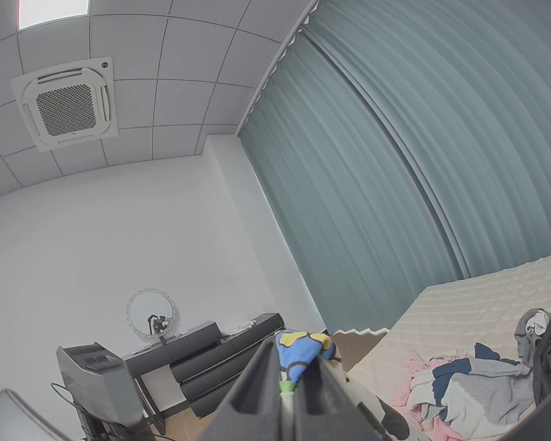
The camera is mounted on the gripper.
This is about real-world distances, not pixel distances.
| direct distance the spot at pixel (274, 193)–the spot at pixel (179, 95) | 5.0 feet |
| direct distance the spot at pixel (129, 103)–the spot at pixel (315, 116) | 6.0 feet |
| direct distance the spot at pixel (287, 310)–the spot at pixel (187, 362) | 3.7 feet |
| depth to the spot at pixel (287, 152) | 6.9 feet |
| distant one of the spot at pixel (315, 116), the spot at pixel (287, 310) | The spot at pixel (287, 310) |
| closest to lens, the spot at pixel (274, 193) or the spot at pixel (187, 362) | The spot at pixel (187, 362) |
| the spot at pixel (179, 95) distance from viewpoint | 6.0 feet |
